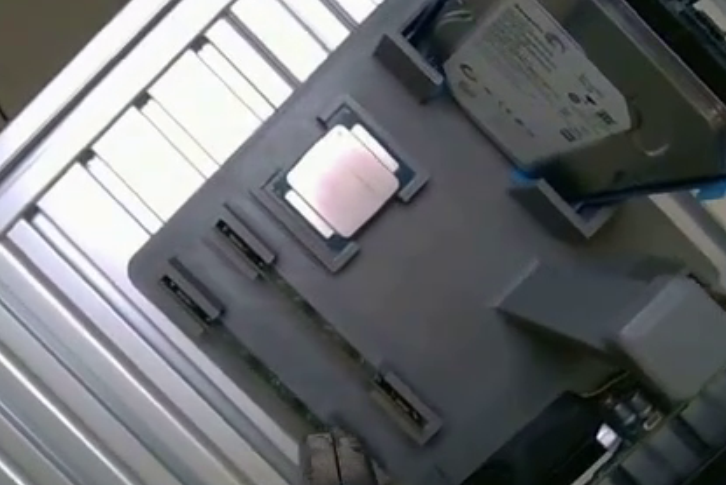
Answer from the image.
Operator: To pick up the square silver processor chip, how wide is it across?
Robot: 0.049 m.
